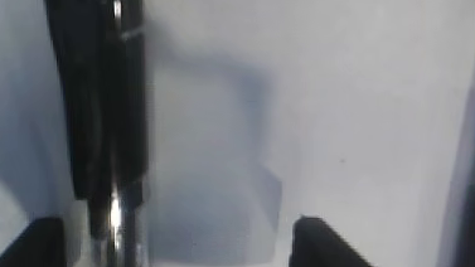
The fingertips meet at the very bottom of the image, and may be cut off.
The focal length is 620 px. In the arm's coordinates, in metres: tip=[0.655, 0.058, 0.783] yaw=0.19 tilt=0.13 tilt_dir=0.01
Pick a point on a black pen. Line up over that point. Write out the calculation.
Black pen: pixel (112, 184)
Spot straight below the gripper: (173, 241)
Offset right in the image ≈ -0.012 m
Offset up in the image ≈ 0.020 m
Image right, in the arm's axes = (cos(yaw), sin(yaw)) = (cos(0.19), sin(0.19)) = (0.982, 0.189)
Image up, in the arm's axes = (-sin(yaw), cos(yaw)) = (-0.189, 0.982)
Move = offset right * image right + offset up * image up = -0.012 * (0.982, 0.189) + 0.020 * (-0.189, 0.982) = (-0.016, 0.017) m
Goal = tip + move = (0.655, 0.058) + (-0.016, 0.017) = (0.639, 0.075) m
Distance to move = sqrt((-0.016)^2 + 0.017^2) = 0.023 m
Lined up before the move (within 0.02 m)? 0.023 >= 0.02, so no
